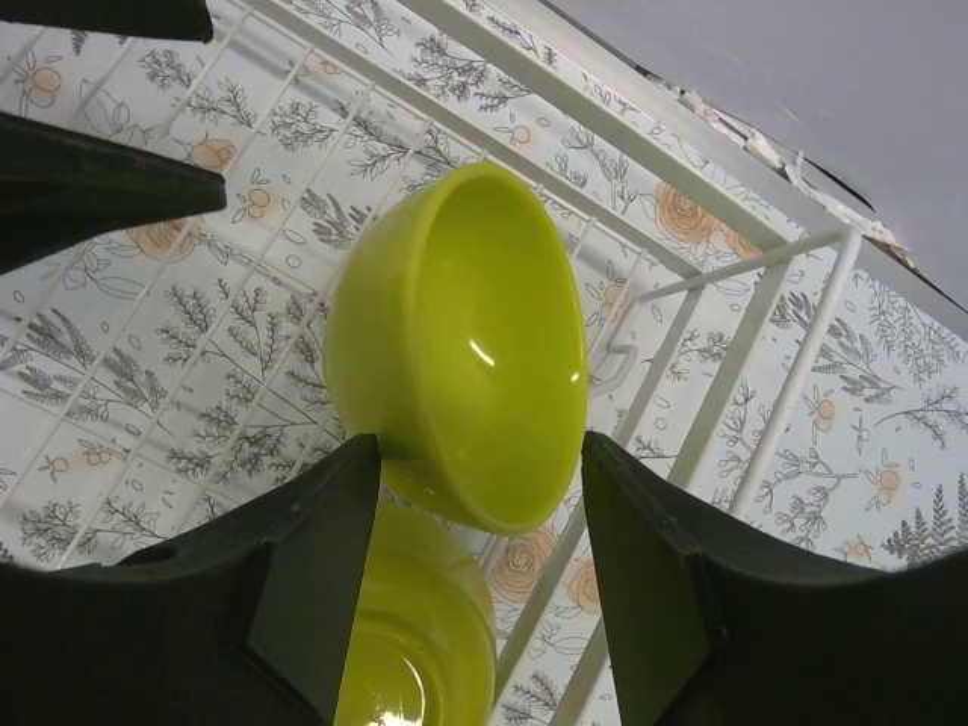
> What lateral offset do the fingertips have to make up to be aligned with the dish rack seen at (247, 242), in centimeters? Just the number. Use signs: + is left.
+10.5
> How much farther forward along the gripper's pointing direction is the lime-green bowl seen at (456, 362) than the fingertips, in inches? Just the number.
1.8
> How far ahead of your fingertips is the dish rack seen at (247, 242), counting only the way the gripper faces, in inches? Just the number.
5.2
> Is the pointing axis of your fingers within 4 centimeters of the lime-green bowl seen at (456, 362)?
Yes.
